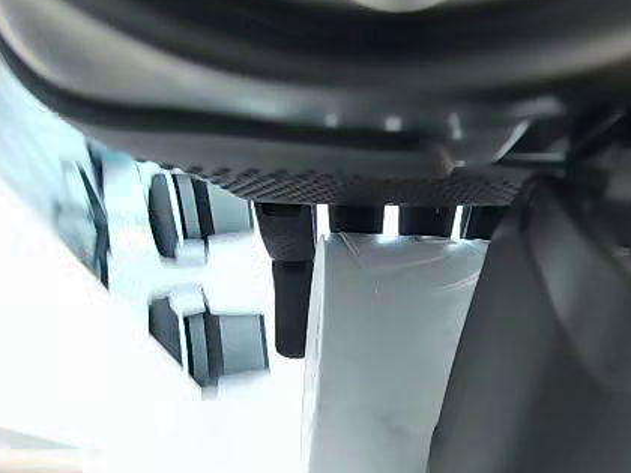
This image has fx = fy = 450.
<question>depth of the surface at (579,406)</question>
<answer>The surface at (579,406) appears at a camera distance of 42 millimeters.</answer>
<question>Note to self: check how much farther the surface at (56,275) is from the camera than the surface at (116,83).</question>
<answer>The front-to-back separation from the surface at (116,83) back to the surface at (56,275) is 413 millimeters.</answer>
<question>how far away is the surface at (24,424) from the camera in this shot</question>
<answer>The surface at (24,424) lies at roughly 344 millimeters from the camera.</answer>
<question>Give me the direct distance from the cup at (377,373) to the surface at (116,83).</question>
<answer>The vector from the cup at (377,373) to the surface at (116,83) has a length of 62 millimeters.</answer>
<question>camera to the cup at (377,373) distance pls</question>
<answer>The distance between the lens and the cup at (377,373) is 85 millimeters.</answer>
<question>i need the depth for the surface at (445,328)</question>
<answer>In this image, the depth of the surface at (445,328) is roughly 85 millimeters.</answer>
